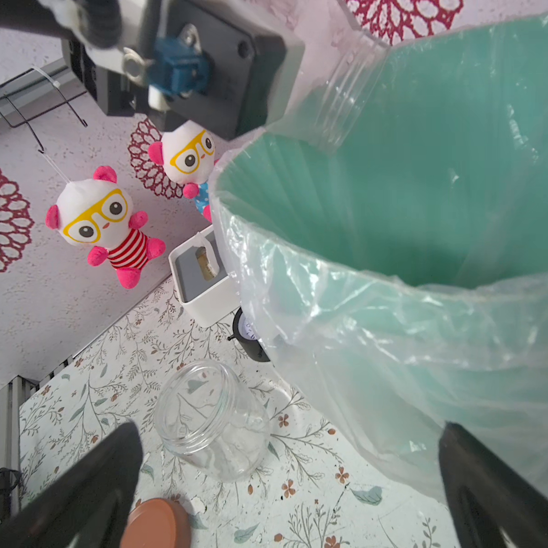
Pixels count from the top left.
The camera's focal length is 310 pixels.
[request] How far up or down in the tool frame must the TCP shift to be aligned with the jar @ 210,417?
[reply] 14.2 centimetres down
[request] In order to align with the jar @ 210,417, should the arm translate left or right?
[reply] left
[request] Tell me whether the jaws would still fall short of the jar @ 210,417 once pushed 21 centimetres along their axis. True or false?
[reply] false
